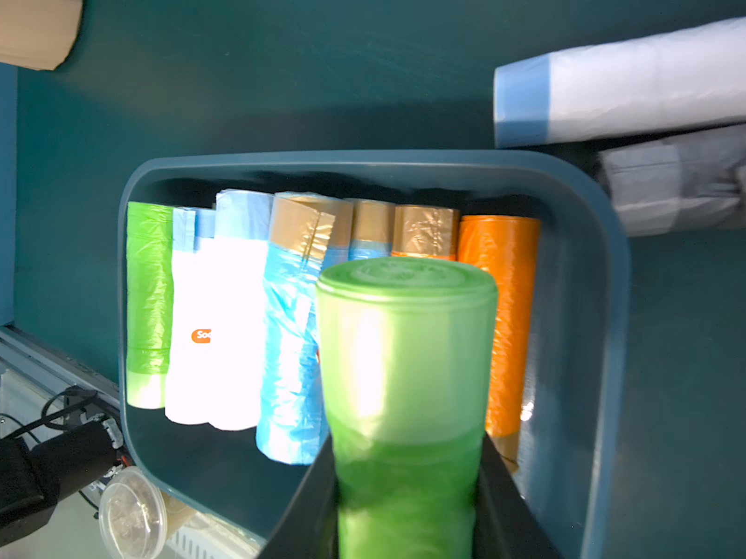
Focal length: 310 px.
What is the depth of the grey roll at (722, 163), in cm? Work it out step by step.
Actual span ≈ 4.6 cm
Opposite edges: (716, 128), (735, 227)
Span in pixels = √((735 - 716)² + (227 - 128)²) = 101 px
Distance = focal length × actual span / span in pixels = 310 × 4.6 / 101 = 14.1 cm
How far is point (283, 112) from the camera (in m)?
0.277
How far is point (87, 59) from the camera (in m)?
0.370
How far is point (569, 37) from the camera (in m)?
0.199
